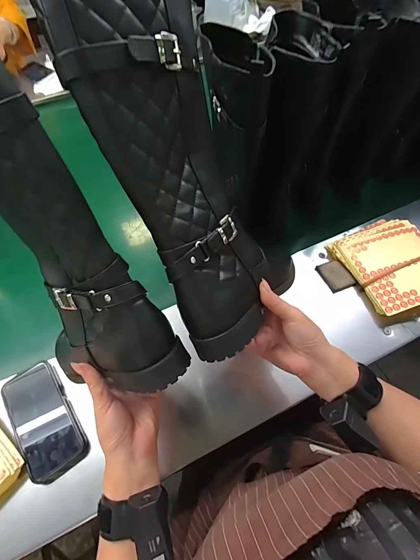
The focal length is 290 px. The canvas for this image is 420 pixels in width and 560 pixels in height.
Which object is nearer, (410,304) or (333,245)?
(410,304)

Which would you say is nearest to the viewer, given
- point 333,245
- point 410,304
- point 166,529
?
point 166,529

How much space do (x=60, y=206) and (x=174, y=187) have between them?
100mm

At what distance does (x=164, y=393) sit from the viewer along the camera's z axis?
1.689 ft

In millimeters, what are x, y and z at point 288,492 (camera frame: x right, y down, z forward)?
(72, 198, 262)

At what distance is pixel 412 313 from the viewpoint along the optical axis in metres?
0.51

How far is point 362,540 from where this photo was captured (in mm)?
201

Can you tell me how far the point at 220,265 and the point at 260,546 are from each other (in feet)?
0.79

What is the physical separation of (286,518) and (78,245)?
291 mm

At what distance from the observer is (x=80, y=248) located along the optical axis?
0.838ft

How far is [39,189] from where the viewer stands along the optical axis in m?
0.23

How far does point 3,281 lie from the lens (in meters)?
0.67

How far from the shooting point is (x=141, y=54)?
222 millimetres

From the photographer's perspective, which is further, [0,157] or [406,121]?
[406,121]

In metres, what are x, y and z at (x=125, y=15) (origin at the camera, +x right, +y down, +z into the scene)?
(-0.062, -0.193, 0.219)

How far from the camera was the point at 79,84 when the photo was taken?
21.9cm

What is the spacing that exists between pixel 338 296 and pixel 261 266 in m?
0.28

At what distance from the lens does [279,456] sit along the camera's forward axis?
42.5 cm

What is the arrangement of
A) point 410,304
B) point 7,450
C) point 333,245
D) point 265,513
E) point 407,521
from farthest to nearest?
1. point 333,245
2. point 410,304
3. point 7,450
4. point 265,513
5. point 407,521

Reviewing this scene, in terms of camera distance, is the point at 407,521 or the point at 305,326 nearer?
the point at 407,521

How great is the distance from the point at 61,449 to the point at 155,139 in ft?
1.41

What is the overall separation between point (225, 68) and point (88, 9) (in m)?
0.21

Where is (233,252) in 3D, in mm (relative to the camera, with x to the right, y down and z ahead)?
(26, -29, 321)
